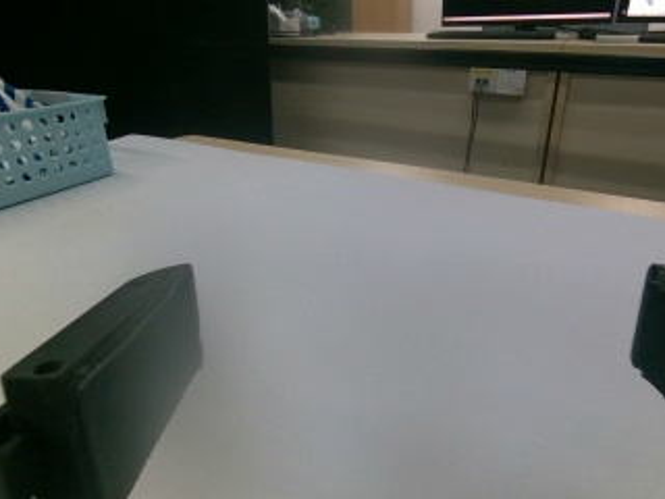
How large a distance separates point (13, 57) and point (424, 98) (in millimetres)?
1075

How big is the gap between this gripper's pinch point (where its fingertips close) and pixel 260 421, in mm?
123

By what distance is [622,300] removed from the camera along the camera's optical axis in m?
0.257

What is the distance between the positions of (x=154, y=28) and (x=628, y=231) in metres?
1.031

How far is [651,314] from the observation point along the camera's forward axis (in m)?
0.082

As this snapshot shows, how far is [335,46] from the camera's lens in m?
1.535

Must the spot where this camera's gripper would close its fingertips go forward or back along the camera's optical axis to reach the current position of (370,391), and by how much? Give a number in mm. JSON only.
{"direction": "forward", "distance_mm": 98}

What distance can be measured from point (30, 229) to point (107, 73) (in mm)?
776

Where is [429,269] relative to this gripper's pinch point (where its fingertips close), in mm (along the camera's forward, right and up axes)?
(190, 46, -7)

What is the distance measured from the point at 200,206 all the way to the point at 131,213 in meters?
0.060

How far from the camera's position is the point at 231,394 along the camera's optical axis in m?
0.215

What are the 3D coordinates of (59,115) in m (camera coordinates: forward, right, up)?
(0.468, -0.268, 0.132)

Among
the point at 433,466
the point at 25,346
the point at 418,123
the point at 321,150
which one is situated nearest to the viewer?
the point at 433,466

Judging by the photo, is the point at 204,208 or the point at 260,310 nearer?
the point at 260,310

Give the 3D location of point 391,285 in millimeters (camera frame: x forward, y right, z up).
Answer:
(287, 38, -23)

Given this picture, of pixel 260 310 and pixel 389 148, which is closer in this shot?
pixel 260 310

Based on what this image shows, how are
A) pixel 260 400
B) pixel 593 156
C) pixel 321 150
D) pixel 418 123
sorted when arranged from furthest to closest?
pixel 321 150, pixel 418 123, pixel 593 156, pixel 260 400

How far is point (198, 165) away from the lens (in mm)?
541

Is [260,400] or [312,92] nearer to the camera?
[260,400]

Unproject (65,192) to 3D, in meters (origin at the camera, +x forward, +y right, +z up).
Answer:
(0.481, -0.269, 0.058)

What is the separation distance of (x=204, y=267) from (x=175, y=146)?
0.350 metres

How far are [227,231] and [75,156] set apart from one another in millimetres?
225

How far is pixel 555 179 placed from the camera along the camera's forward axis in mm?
1387

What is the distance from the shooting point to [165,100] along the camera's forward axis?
1.087m

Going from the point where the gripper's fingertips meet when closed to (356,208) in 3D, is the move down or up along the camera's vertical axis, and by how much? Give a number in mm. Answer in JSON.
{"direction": "up", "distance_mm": 42}

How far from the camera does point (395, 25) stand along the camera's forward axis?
2042mm

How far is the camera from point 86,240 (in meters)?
0.379
